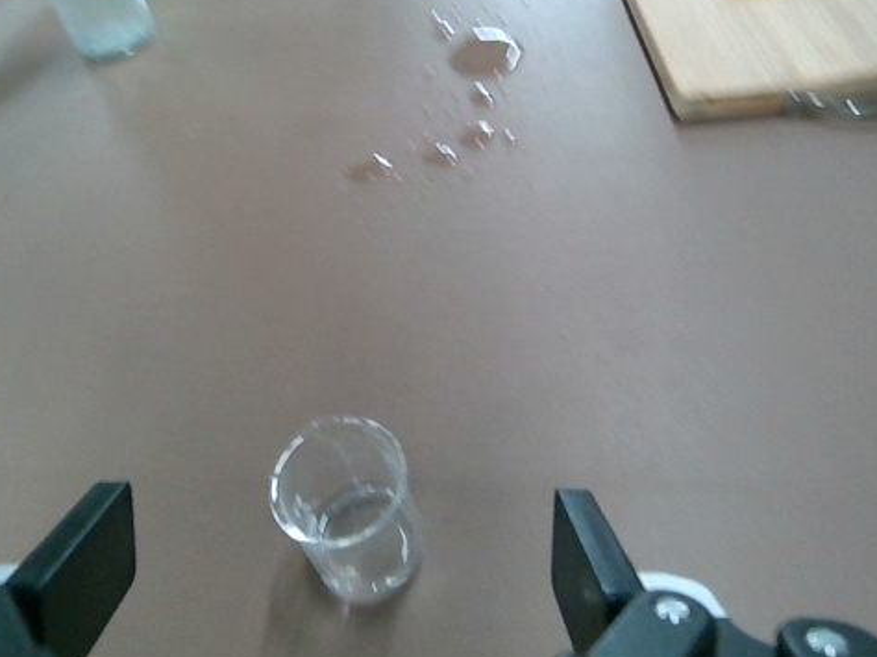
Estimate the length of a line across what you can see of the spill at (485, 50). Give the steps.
Real span ≈ 5.0 cm
Opposite edges: (456, 49), (521, 53)
Span in the image = √((521 − 456)² + (53 − 49)²) = 65 px
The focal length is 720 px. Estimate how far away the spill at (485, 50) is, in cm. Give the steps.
Distance from the camera = focal length × real span ÷ span in the image = 720 × 5.0 ÷ 65 = 55.4 cm
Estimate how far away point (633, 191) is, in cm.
40.9
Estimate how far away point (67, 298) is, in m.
0.418
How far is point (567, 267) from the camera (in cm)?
37.6
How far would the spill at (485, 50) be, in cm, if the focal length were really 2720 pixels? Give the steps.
Distance from the camera = focal length × real span ÷ span in the image = 2720 × 5.0 ÷ 65 = 209.2 cm
